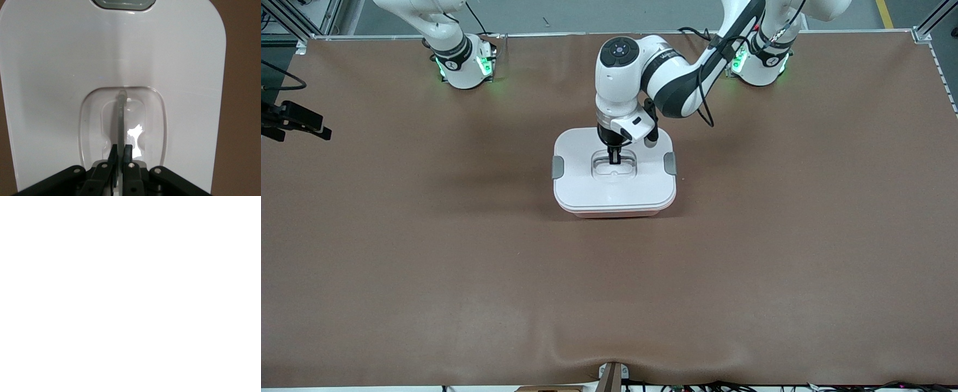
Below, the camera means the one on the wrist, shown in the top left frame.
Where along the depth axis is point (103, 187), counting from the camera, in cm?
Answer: 8.9 cm
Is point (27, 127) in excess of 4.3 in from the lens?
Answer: yes
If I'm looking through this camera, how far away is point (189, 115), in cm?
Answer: 19.4 cm
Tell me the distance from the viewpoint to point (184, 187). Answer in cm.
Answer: 9.3 cm
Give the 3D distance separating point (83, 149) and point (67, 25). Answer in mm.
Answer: 136 mm
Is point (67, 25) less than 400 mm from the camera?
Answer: yes
